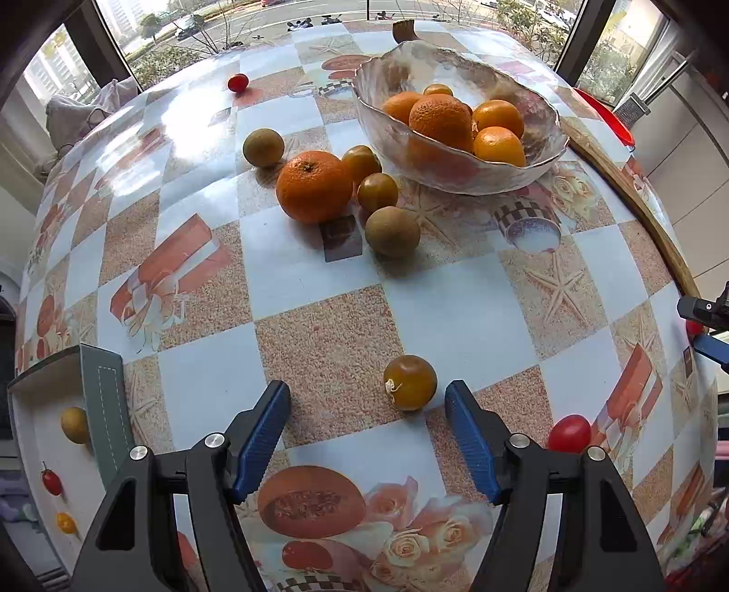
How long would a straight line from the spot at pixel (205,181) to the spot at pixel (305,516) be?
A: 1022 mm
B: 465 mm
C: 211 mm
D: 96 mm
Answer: C
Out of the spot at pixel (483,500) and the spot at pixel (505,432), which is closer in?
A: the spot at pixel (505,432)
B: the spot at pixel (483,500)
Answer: A
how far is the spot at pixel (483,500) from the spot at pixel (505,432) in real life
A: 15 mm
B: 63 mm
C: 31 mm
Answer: B
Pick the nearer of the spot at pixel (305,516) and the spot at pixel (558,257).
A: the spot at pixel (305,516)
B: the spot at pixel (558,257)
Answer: A
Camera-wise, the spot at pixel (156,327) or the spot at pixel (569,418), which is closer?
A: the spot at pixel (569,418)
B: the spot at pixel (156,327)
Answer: A
